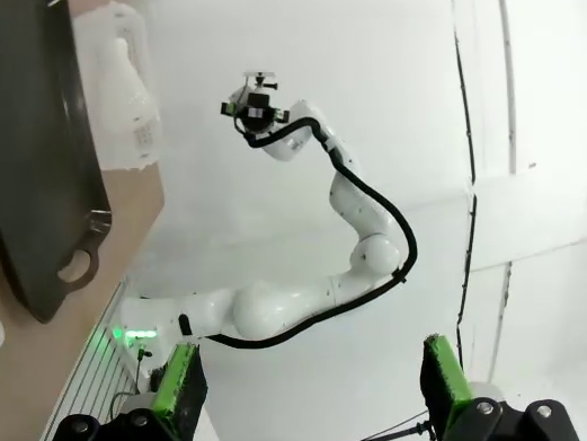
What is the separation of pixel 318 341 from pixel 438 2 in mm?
1802

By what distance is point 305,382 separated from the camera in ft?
7.575

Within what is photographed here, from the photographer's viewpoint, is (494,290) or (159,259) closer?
(159,259)

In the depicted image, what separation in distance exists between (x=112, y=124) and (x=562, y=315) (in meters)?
2.908

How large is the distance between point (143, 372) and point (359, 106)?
1338 mm

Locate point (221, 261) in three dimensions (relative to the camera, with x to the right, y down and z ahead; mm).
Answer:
(-365, 205, 2037)

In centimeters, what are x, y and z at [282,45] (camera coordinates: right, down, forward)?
(-4.8, -71.7, 157.6)

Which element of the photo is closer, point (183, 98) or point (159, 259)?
point (183, 98)

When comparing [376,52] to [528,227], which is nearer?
[376,52]

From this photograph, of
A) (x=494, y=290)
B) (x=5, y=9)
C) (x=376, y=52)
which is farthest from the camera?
(x=494, y=290)

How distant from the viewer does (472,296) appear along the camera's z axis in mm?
2183

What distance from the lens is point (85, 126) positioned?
547mm

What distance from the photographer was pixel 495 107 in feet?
5.704

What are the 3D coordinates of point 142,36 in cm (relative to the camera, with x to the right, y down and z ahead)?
(-30.8, -37.3, 73.6)

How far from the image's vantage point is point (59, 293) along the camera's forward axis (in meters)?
0.410

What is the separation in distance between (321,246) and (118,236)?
4.669 ft

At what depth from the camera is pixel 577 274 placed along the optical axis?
223.0 centimetres

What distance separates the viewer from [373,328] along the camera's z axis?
2.182 meters

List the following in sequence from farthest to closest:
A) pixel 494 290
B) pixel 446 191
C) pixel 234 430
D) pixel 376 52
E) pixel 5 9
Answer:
1. pixel 234 430
2. pixel 494 290
3. pixel 446 191
4. pixel 376 52
5. pixel 5 9

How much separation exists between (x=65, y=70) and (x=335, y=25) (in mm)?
1301

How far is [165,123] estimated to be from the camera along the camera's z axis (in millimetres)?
1686

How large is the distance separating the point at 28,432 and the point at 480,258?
219.0 cm

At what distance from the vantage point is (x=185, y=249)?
1.983 metres
